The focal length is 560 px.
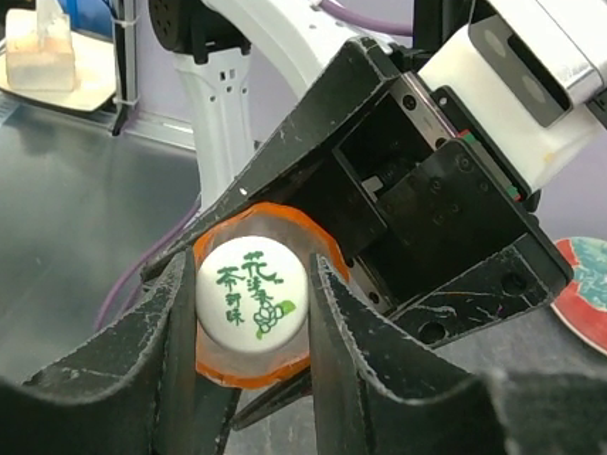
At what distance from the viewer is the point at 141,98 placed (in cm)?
88.1

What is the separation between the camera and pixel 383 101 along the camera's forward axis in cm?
22.1

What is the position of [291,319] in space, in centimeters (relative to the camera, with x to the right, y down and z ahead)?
(-0.2, 1.7, 10.3)

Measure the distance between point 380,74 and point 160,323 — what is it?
4.98 inches

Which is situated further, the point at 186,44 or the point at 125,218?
the point at 125,218

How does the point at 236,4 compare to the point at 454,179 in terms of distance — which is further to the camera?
the point at 236,4

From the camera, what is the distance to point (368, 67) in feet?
0.622

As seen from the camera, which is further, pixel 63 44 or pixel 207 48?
pixel 63 44

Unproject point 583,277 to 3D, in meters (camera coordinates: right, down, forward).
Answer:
(0.408, 0.071, 0.843)

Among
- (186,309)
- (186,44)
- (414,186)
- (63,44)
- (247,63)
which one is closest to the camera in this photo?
(186,309)

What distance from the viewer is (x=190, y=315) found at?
0.375 feet

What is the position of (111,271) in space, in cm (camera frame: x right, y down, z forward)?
(-24.7, 5.6, 69.9)

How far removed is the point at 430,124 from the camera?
20.2cm

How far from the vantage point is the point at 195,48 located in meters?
0.475

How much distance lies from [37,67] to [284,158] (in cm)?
76.5

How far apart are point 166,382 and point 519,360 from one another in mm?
740

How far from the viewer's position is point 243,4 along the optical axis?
0.395m

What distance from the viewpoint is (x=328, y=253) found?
19.0cm

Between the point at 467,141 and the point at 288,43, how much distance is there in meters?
0.211

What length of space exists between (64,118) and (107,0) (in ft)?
0.723

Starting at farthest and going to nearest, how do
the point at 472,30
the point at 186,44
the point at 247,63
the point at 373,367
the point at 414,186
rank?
1. the point at 247,63
2. the point at 186,44
3. the point at 414,186
4. the point at 472,30
5. the point at 373,367

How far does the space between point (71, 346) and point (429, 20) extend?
21.08 inches

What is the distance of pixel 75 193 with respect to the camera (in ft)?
2.526
